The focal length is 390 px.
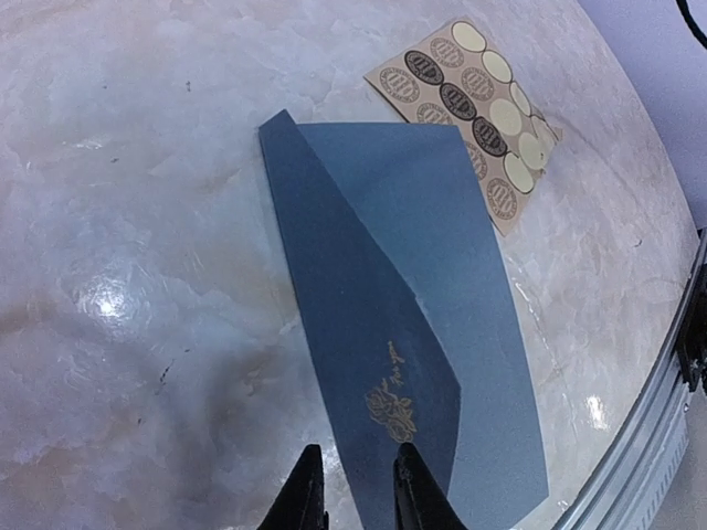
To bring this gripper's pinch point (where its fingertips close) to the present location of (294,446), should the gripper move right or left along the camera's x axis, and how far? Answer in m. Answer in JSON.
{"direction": "left", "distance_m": 0.024}

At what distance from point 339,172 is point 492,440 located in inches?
5.74

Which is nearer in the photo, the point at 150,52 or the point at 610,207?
the point at 150,52

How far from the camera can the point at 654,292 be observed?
0.286 meters

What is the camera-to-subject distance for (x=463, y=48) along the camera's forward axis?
0.755 ft

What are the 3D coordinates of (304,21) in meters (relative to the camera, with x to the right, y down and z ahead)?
(-0.027, -0.130, 0.178)

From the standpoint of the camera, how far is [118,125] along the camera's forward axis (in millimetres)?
129

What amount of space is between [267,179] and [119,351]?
0.285 ft

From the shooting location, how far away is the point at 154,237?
12.8 centimetres

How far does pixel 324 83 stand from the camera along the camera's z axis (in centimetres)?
17.4

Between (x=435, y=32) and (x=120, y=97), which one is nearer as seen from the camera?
(x=120, y=97)

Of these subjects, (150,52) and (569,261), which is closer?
(150,52)

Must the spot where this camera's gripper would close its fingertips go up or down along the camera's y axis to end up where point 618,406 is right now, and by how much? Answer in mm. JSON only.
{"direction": "down", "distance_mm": 52}

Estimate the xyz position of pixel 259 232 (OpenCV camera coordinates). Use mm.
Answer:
(-36, -13, 146)

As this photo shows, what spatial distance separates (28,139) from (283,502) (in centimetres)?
15.7

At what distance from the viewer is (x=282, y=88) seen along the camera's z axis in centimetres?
16.3

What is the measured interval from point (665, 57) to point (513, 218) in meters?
0.468

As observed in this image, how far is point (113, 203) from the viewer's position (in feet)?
0.405

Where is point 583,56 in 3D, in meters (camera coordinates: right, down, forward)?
(0.251, -0.229, 0.333)

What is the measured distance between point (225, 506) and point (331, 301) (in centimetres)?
8.5

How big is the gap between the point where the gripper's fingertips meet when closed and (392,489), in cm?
4.1

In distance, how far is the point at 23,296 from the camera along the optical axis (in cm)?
10.2

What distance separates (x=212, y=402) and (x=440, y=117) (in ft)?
0.586

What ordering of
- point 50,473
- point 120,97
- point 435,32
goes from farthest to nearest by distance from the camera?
point 435,32 → point 120,97 → point 50,473

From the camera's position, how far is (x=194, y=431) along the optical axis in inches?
4.73

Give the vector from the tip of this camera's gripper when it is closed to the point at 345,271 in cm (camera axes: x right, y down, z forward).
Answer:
(-0.4, -4.9, 3.3)

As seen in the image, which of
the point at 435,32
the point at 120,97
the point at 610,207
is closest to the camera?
the point at 120,97
